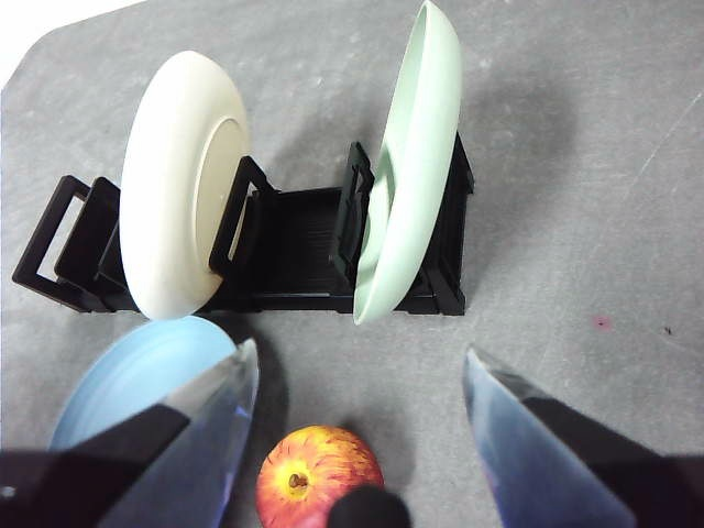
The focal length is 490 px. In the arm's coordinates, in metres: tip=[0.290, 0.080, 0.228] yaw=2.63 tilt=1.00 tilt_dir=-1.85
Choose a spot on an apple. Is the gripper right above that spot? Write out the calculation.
Apple: at (319, 462)
Spot straight below the gripper: (479, 491)
Error right in the picture ≈ -0.078 m
Error up in the picture ≈ 0.009 m
Picture right, in the arm's axes = (cos(yaw), sin(yaw)) = (cos(2.63), sin(2.63)) = (-0.872, 0.490)
Picture up, in the arm's axes = (-sin(yaw), cos(yaw)) = (-0.490, -0.872)
Move = error right * picture right + error up * picture up = -0.078 * (-0.872, 0.490) + 0.009 * (-0.490, -0.872) = (0.064, -0.046) m
New position = tip + move = (0.290, 0.080) + (0.064, -0.046) = (0.354, 0.034) m
Distance to move = sqrt(0.064^2 + (-0.046)^2) = 0.079 m
Lined up (within 0.02 m)? 0.079 >= 0.02, so no
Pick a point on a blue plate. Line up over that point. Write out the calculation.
Blue plate: at (160, 356)
Spot straight below the gripper: (479, 491)
Error right in the picture ≈ -0.261 m
Error up in the picture ≈ 0.120 m
Picture right, in the arm's axes = (cos(yaw), sin(yaw)) = (cos(2.63), sin(2.63)) = (-0.872, 0.490)
Picture up, in the arm's axes = (-sin(yaw), cos(yaw)) = (-0.490, -0.872)
Move = error right * picture right + error up * picture up = -0.261 * (-0.872, 0.490) + 0.120 * (-0.490, -0.872) = (0.169, -0.233) m
New position = tip + move = (0.290, 0.080) + (0.169, -0.233) = (0.459, -0.153) m
Distance to move = sqrt(0.169^2 + (-0.233)^2) = 0.288 m
Lined up already (within 0.02 m)? 0.288 >= 0.02, so no
